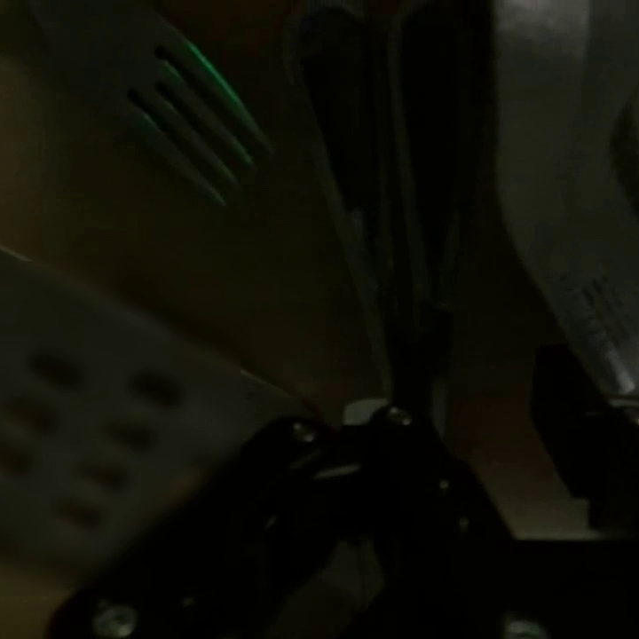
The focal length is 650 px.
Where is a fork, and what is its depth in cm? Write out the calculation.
Pixel: (123, 54)
Edges: (114, 117), (183, 36)
Apparent size = √((183 − 114)² + (117 − 36)²) = 106 px
Physical size ≈ 2.7 cm
Distance = focal length × physical size ÷ apparent size = 650 × 2.7 ÷ 106 = 16.6 cm
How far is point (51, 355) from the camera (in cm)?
17.8
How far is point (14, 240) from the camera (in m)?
0.176
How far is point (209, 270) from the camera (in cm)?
17.7
